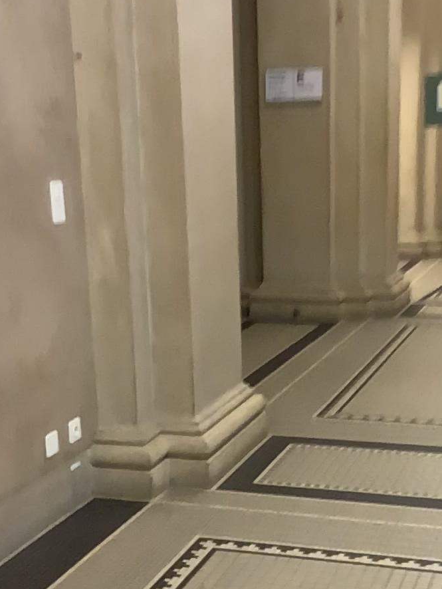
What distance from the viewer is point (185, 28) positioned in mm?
4298

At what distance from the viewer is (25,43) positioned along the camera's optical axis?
3754 millimetres

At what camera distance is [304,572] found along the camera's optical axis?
11.1 ft

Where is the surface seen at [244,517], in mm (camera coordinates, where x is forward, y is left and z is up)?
(3856, -86, -817)

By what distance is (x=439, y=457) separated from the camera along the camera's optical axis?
174 inches

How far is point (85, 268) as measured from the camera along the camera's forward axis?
13.6ft

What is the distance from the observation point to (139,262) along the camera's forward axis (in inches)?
165

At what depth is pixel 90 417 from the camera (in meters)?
4.22

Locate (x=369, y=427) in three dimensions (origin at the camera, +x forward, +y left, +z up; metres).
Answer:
(4.82, -0.68, -0.61)

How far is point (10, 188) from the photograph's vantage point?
3.67m

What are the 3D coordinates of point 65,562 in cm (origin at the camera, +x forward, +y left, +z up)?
(353, 52, -89)

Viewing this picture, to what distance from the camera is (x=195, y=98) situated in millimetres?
4415
